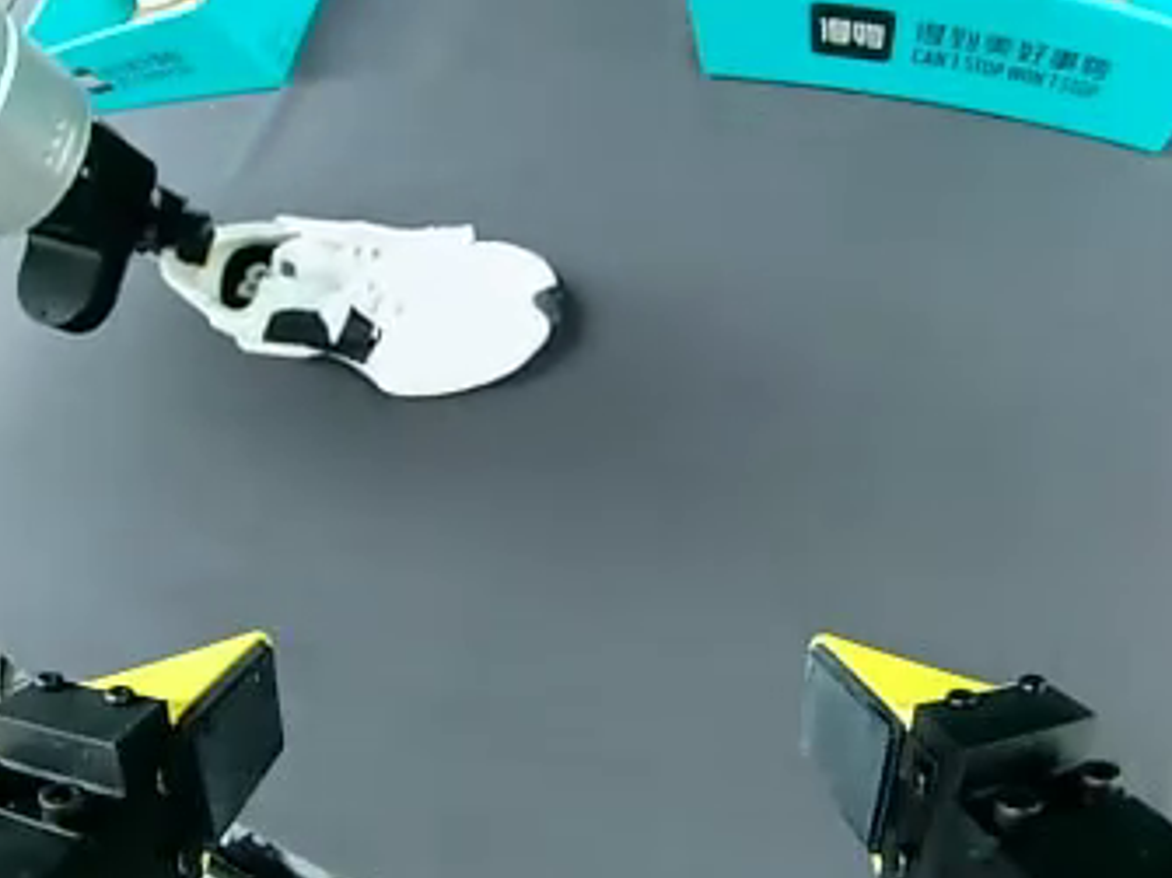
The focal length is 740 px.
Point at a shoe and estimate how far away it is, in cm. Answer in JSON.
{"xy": [432, 309], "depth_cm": 46.8}
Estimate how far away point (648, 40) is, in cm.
53.1
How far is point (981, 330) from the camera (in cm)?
41.4
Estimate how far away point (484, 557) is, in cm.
48.4
